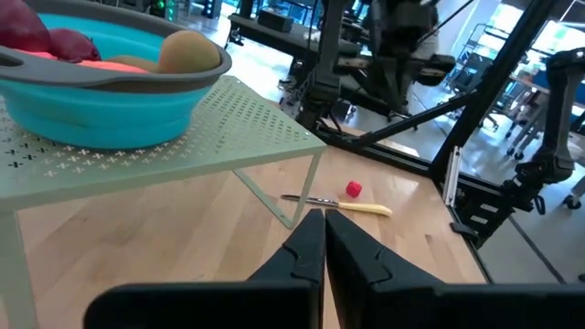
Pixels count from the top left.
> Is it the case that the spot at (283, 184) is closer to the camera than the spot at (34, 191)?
No.
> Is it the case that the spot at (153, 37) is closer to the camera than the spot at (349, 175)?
Yes.
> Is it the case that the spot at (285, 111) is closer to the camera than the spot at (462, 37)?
Yes.
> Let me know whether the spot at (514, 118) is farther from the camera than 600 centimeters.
No.
